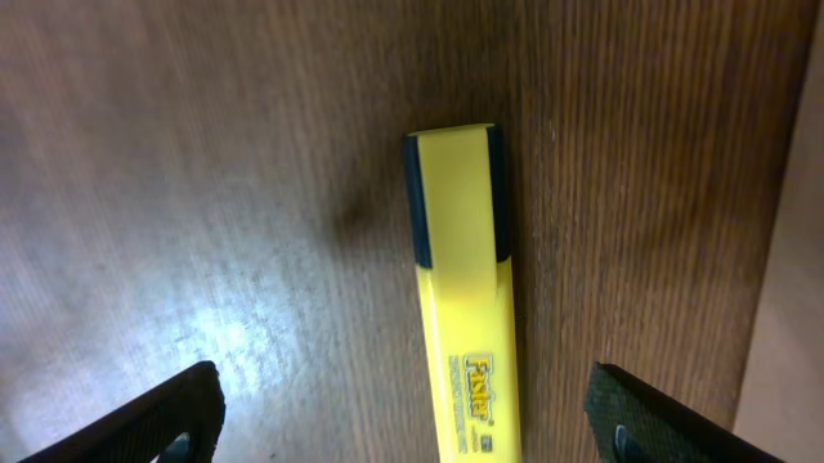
range to the yellow highlighter at x=466, y=309 = 110 millimetres.
the yellow highlighter at x=466, y=309 lateral offset from jaws = Right by 15 millimetres.
